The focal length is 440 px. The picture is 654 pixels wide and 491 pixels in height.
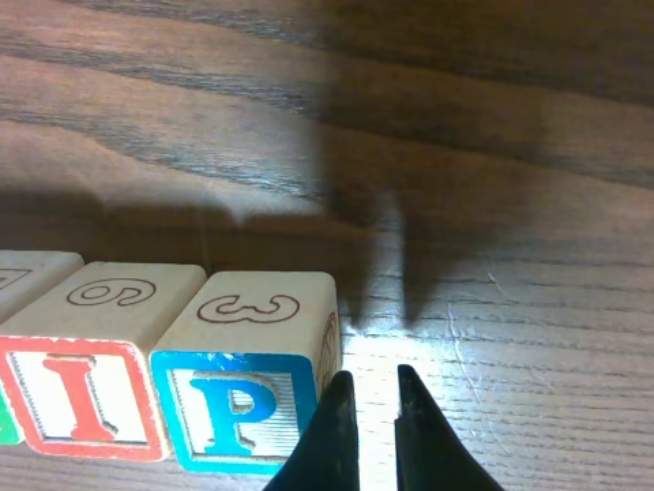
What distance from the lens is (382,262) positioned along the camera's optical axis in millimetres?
99

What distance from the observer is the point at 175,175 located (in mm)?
98

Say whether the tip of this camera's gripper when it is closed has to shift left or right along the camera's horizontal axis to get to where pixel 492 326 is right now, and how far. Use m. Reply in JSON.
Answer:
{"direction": "right", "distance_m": 0.032}

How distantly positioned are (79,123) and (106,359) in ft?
0.164

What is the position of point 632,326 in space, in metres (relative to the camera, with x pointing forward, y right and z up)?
(0.096, 0.070, -0.019)

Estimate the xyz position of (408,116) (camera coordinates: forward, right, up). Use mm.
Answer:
(86, 16, 25)

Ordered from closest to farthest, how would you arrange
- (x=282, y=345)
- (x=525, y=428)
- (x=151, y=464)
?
1. (x=282, y=345)
2. (x=525, y=428)
3. (x=151, y=464)

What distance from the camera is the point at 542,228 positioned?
0.090m

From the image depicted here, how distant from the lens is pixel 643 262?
9.0cm

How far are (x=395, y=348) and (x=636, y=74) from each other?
0.076 meters

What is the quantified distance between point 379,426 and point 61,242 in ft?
0.302

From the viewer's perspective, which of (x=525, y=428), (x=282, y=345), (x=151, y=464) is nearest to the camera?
(x=282, y=345)

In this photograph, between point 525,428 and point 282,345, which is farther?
point 525,428

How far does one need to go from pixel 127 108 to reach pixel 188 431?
66mm

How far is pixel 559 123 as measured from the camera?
8.2 centimetres

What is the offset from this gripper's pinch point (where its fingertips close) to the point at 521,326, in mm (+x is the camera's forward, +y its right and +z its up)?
(6, 38, 15)

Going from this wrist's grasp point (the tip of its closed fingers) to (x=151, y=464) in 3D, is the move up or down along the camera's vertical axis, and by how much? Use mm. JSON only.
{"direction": "down", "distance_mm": 32}

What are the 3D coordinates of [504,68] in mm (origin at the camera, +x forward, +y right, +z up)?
(79, 33, 33)

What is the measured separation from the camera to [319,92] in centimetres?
8.7

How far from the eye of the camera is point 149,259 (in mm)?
108

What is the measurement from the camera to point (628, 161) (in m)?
0.082

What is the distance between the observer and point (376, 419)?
0.118 metres

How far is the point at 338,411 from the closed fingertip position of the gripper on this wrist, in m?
0.022

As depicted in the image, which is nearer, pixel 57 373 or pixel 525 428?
pixel 57 373

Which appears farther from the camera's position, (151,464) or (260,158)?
(151,464)

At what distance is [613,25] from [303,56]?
0.056 metres

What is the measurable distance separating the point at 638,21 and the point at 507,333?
6.8 centimetres
